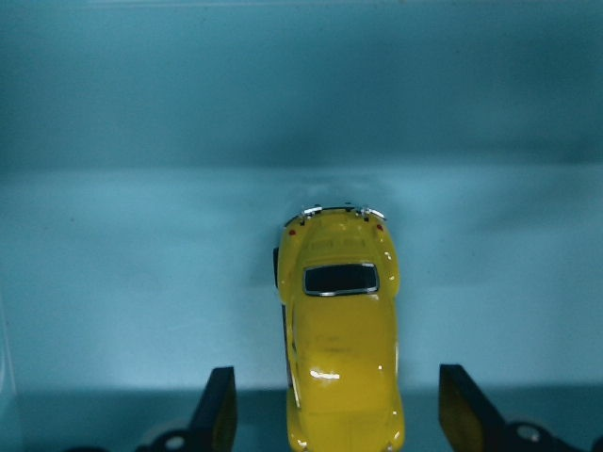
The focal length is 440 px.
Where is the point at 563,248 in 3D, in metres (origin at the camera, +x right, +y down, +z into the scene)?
(0.107, 0.010, 0.181)

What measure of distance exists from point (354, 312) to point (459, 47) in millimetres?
105

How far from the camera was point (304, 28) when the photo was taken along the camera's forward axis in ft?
0.53

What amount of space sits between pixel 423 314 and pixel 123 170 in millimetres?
139

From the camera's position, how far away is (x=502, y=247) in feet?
0.59

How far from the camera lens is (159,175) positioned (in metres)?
0.18

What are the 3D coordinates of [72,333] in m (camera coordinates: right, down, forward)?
(-0.104, 0.049, 0.192)

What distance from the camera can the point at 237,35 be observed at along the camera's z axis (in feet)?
0.54

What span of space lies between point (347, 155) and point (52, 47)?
0.12 meters

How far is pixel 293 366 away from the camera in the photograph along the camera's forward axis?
15.6 cm

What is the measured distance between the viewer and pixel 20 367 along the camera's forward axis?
0.20 m

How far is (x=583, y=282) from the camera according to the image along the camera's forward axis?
18.4cm

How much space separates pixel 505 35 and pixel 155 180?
14.6 centimetres

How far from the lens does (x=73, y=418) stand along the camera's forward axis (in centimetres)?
19.9

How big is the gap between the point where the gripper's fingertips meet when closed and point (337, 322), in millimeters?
29

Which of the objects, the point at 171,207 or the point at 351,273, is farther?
the point at 171,207

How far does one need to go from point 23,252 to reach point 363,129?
15.3 centimetres

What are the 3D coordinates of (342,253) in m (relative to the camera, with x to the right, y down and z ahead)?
(0.012, 0.011, 0.153)

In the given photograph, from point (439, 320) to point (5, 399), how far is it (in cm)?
19.7

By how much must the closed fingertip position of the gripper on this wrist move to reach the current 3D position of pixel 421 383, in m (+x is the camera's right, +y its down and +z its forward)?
(0.040, 0.011, 0.032)

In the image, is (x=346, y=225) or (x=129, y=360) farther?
(x=129, y=360)

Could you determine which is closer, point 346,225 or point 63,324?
point 346,225

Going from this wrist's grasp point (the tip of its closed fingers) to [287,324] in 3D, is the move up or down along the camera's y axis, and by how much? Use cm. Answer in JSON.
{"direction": "up", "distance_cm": 2.3}

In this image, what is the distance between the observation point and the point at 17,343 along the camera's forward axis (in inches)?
7.61

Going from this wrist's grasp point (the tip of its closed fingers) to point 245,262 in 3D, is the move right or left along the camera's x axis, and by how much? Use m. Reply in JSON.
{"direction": "left", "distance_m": 0.037}
